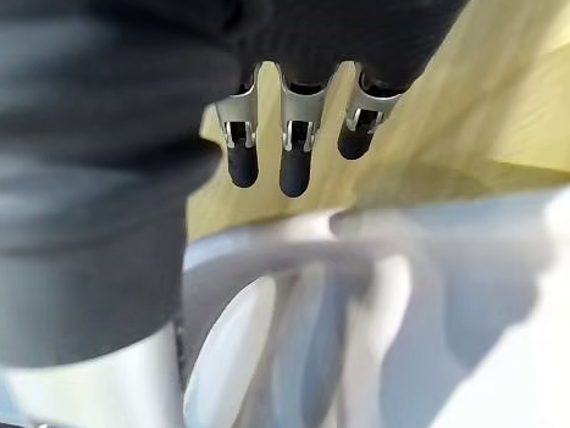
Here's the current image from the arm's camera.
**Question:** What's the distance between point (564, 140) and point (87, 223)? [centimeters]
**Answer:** Roughly 11.9 centimeters.

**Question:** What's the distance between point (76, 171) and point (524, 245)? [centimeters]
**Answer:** Roughly 13.5 centimeters.

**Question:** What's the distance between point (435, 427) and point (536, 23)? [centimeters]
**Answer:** Roughly 12.9 centimeters.

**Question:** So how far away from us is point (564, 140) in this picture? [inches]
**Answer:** 4.1 inches, roughly.

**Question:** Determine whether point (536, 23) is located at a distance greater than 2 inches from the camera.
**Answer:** yes

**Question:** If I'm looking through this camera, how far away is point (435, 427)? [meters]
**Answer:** Close to 0.129 meters.

